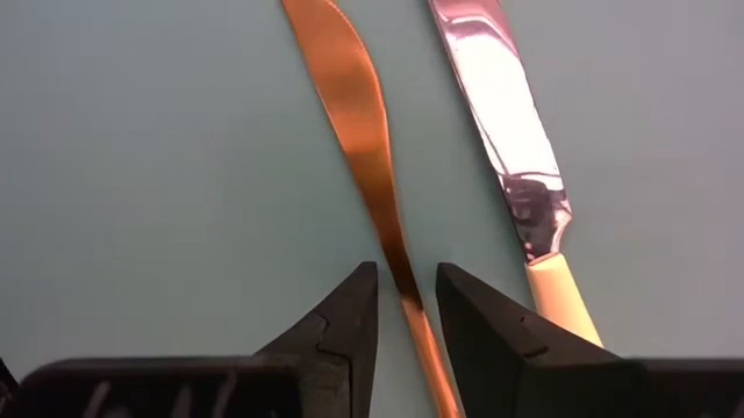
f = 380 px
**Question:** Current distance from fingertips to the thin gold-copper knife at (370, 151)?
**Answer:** 3.8 centimeters

